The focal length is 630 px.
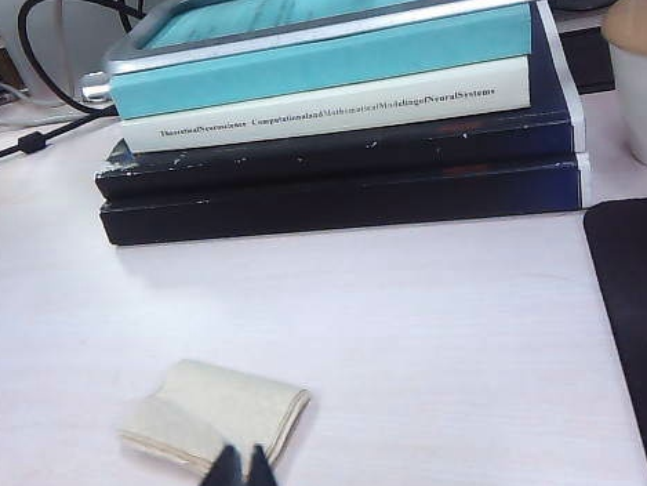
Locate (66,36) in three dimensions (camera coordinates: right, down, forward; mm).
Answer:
(-247, -198, 592)

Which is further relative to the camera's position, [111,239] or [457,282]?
[111,239]

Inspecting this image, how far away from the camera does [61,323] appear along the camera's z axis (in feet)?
1.199

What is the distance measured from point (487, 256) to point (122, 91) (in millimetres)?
243

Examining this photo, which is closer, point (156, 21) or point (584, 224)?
point (584, 224)

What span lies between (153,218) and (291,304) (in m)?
0.122

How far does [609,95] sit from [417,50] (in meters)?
0.169

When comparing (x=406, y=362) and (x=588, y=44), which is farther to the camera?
(x=588, y=44)

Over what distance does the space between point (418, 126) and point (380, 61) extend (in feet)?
0.141

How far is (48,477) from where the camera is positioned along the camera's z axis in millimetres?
279

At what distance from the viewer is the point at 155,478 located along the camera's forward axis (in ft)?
0.875

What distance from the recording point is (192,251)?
0.394 metres

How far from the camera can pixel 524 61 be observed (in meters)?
0.340

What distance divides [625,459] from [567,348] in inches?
2.12

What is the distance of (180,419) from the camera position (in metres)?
0.288

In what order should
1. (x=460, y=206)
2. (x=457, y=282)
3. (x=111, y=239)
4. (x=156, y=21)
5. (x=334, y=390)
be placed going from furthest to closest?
(x=156, y=21) → (x=111, y=239) → (x=460, y=206) → (x=457, y=282) → (x=334, y=390)

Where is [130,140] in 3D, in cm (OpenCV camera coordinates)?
(-12.7, -6.8, 40.7)

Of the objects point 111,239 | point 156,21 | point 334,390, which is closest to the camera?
point 334,390

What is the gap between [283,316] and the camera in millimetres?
329

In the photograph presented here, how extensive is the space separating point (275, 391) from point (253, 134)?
0.169m

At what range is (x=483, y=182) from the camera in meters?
0.345

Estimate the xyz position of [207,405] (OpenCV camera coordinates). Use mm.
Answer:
(-53, 74, 291)

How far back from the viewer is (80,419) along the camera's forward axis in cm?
30.3
